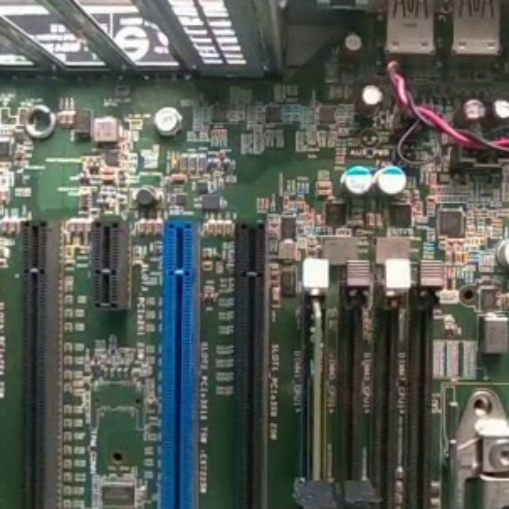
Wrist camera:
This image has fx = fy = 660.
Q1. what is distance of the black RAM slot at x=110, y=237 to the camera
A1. 186 mm.

